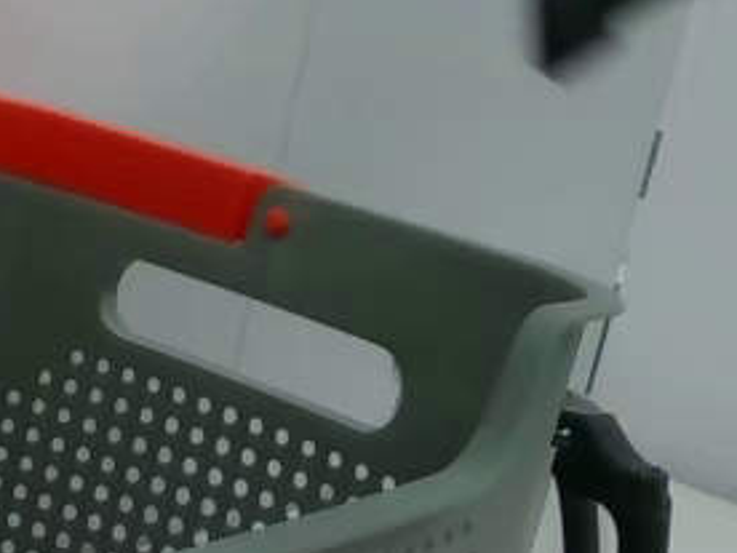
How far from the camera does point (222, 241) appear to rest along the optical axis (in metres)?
0.501

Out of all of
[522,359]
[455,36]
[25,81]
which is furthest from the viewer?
[455,36]

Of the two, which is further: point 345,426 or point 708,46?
point 708,46

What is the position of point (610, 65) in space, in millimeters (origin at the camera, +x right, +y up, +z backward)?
(139, 122, -955)

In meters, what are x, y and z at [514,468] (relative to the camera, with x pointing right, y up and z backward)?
(0.034, -0.045, -0.378)

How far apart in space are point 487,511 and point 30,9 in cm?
28.3

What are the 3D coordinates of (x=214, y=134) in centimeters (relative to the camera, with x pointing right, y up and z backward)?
(-6.4, 5.9, -67.6)

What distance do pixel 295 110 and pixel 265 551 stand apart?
0.449 meters

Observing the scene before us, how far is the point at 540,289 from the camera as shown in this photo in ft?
1.439

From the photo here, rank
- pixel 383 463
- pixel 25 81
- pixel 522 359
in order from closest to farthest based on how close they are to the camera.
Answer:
pixel 522 359, pixel 383 463, pixel 25 81

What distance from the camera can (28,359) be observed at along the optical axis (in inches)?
20.85

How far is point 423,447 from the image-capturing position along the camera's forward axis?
1.525 ft

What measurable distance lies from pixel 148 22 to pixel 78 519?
204 millimetres

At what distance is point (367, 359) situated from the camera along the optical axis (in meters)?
0.832

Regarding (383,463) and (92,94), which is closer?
(383,463)

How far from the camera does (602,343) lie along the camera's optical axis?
3.467ft

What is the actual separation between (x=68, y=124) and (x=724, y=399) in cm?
60.0

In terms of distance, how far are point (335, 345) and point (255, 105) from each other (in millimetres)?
158

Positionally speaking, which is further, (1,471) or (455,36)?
(455,36)

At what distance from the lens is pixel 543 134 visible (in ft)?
2.995

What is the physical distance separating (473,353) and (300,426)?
65mm

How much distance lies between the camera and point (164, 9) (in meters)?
0.629

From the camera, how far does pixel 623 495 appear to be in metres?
0.593
